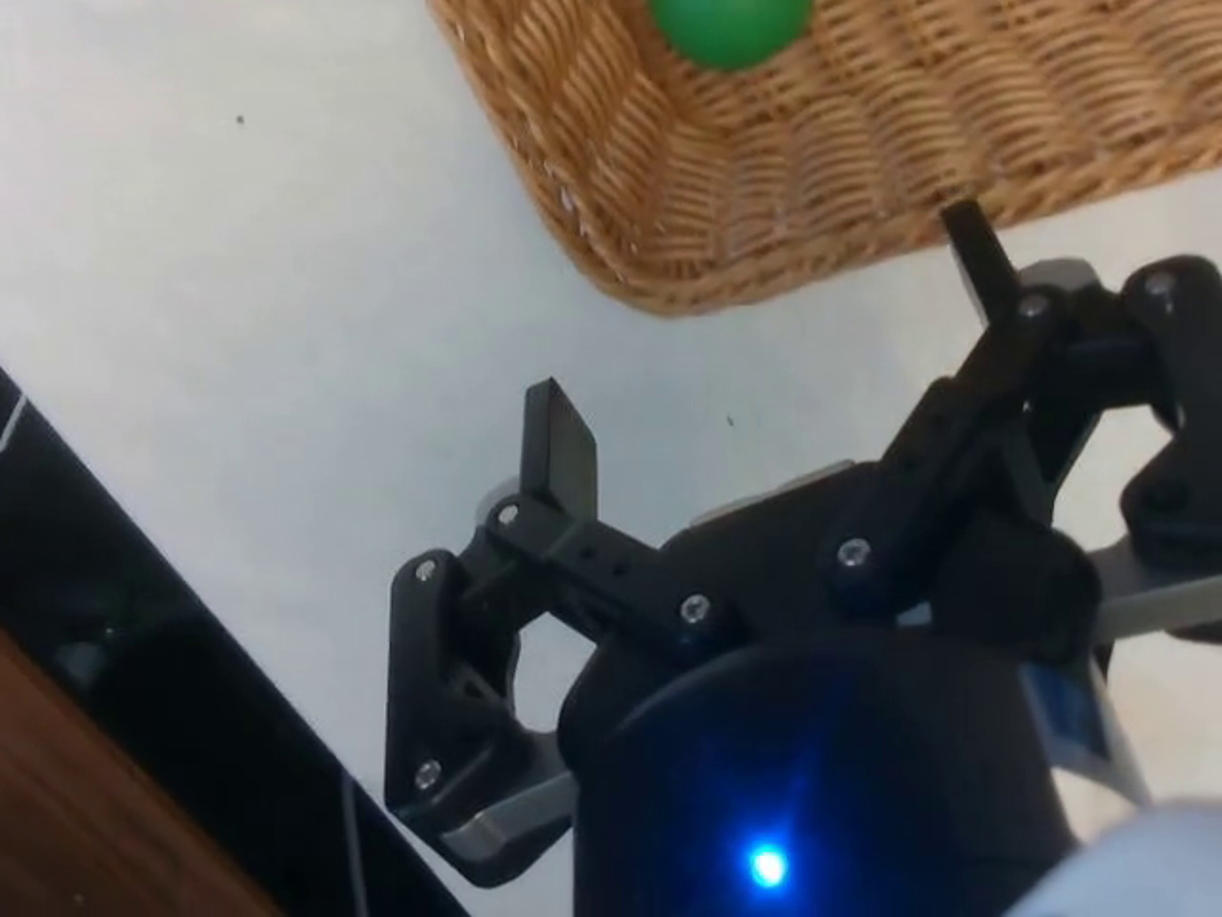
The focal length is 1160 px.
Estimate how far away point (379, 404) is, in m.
0.475
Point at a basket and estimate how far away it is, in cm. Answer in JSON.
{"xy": [697, 190], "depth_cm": 35.0}
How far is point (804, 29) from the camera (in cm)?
33.2
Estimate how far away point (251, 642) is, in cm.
60.2
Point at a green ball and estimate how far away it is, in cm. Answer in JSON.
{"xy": [718, 33], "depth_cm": 30.0}
